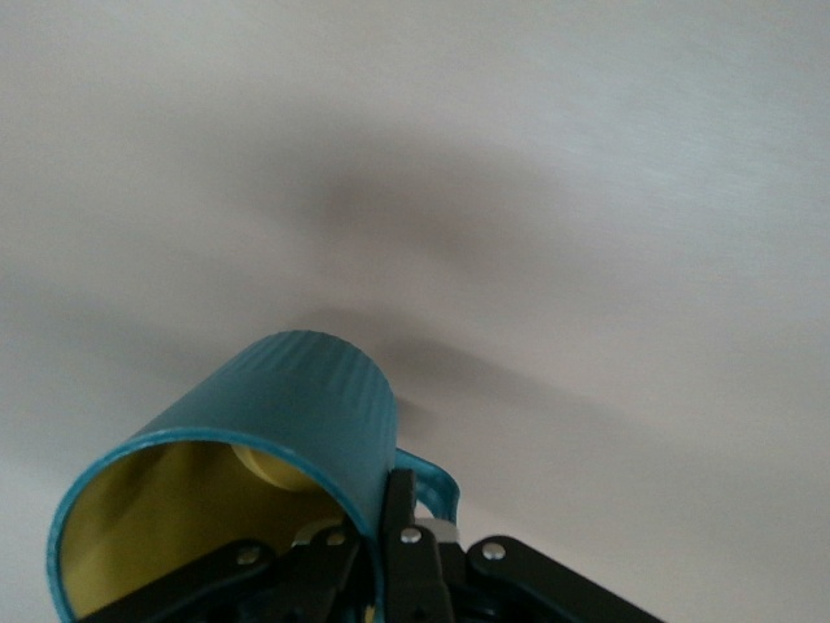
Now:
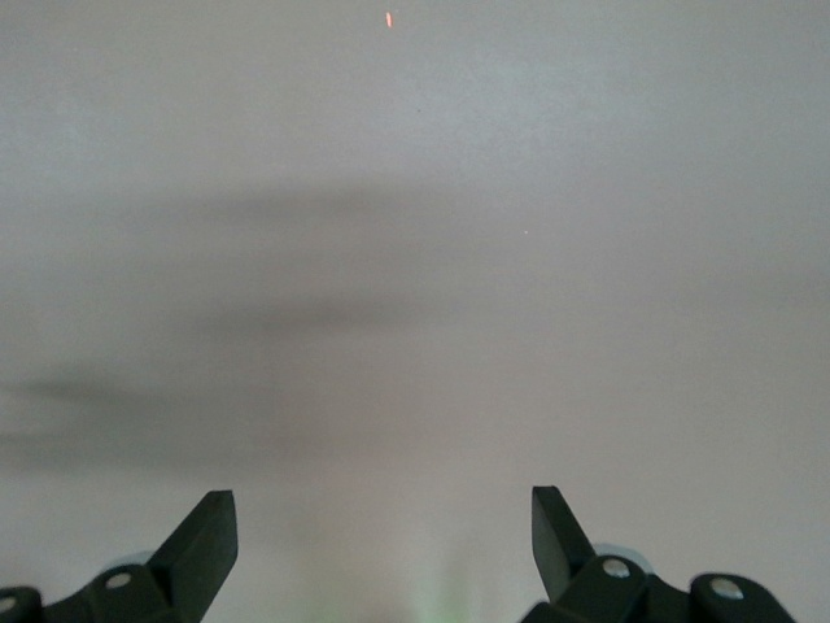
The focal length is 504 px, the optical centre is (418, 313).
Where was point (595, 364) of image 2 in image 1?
out of view
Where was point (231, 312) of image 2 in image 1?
[251, 248]
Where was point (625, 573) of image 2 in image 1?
on the gripper
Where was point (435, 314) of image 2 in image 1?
[651, 418]
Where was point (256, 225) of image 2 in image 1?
[371, 87]
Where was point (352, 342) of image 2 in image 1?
[459, 400]
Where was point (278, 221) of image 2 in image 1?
[421, 96]
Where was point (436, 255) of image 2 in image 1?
[723, 303]
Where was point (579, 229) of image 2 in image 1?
out of view
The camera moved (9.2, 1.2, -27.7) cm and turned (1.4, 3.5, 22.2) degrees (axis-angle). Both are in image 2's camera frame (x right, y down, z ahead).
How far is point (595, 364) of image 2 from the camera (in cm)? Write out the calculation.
In image 1: out of view, so can't triangulate
Estimated depth ≈ 54.1 cm
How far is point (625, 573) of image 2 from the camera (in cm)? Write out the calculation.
In image 1: it moves with the camera, so can't triangulate
Estimated depth ≈ 10.2 cm
